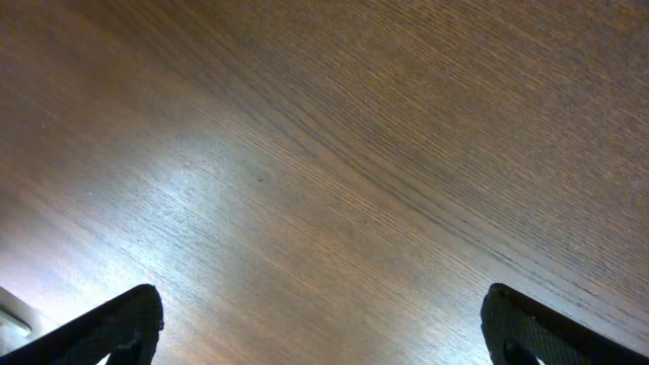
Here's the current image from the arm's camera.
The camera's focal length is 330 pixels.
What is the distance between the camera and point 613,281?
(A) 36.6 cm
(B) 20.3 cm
B
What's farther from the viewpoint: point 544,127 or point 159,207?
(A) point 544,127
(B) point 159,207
B
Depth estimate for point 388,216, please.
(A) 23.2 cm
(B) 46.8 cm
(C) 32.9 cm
A
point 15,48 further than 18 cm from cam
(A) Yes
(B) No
A
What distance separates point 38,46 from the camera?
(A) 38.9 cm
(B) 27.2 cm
B
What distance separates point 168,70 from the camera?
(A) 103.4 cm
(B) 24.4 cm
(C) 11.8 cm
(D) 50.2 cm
B
